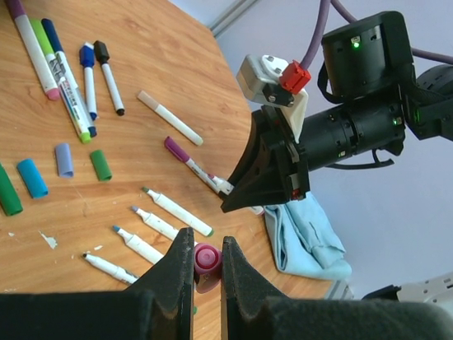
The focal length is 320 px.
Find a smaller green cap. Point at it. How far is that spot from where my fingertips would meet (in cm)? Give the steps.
Where the fingertips would meet: pixel (209, 240), depth: about 14.9 cm
Smaller green cap: pixel (99, 160), depth: about 31.4 cm
Ahead = object depth - fingertip depth = 31.4 - 14.9 = 16.5 cm
Right of the fingertips: about -10.9 cm
Down from the fingertips: about -5.8 cm
Straight-line distance = sqrt(ahead^2 + right^2 + down^2) = sqrt(16.5^2 + (-10.9)^2 + (-5.8)^2) = 20.6 cm
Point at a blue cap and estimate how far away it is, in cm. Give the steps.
Location: (38, 189)
Edges: (23, 160), (41, 197)
Size in pixels = sqrt((41 - 23)^2 + (197 - 160)^2) = 41 px
True size: about 3.3 cm
Distance = focal length * true size / size in pixels = 320 * 3.3 / 41 = 25.8 cm
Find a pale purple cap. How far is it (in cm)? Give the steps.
Location: (63, 158)
Edges: (61, 143), (66, 177)
Size in pixels = sqrt((66 - 61)^2 + (177 - 143)^2) = 34 px
True size: about 3.2 cm
Distance = focal length * true size / size in pixels = 320 * 3.2 / 34 = 30.1 cm
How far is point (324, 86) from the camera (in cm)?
35.7
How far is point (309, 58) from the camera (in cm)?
25.1
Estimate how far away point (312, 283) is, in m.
0.620
